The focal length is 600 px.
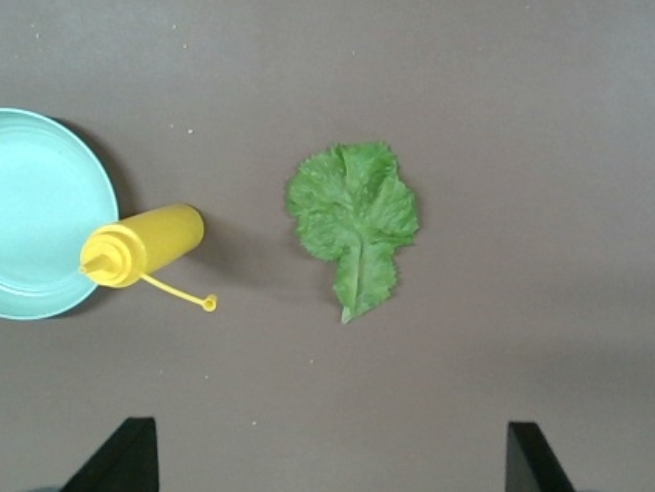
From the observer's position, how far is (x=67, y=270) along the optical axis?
0.594m

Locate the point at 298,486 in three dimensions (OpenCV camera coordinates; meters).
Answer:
(-0.029, 0.245, 0.623)

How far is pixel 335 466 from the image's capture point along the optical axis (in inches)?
24.18

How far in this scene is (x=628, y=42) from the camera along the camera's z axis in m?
0.502

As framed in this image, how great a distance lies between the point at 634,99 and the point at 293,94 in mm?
310

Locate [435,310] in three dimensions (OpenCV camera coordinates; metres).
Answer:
(0.104, 0.062, 0.570)

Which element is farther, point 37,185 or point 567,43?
point 37,185

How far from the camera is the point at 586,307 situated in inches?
21.74

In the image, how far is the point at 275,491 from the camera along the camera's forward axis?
627mm

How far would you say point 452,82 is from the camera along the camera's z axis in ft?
1.729

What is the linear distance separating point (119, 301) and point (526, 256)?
39.6 centimetres

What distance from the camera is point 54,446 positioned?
644mm

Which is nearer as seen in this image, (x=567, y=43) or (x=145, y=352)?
(x=567, y=43)

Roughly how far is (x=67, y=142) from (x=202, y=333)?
0.721ft

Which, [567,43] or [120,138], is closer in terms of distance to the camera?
[567,43]

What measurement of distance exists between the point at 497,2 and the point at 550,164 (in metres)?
0.153

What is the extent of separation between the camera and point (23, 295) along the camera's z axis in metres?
0.601

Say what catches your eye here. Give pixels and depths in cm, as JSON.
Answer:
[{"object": "crinkly green lettuce leaf", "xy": [355, 219], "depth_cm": 54.8}, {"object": "yellow squeeze bottle", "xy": [145, 244], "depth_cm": 46.1}]
